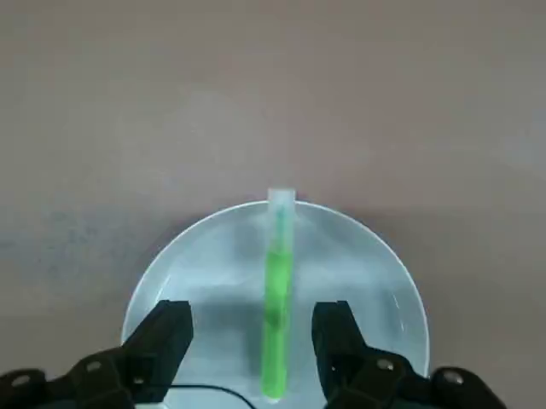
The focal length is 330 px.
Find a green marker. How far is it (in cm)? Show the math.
Location: (275, 315)
Edges: (264, 294), (291, 296)
Span in the image = sqrt((291 - 264)**2 + (296 - 294)**2) = 27 px
True span ~ 1.6 cm
Depth = focal length * true span / span in the image = 330 * 1.6 / 27 = 19.6 cm
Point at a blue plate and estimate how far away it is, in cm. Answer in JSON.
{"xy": [196, 264], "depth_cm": 20.6}
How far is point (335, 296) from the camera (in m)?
0.21
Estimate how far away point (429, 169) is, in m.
0.22
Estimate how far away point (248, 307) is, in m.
0.21
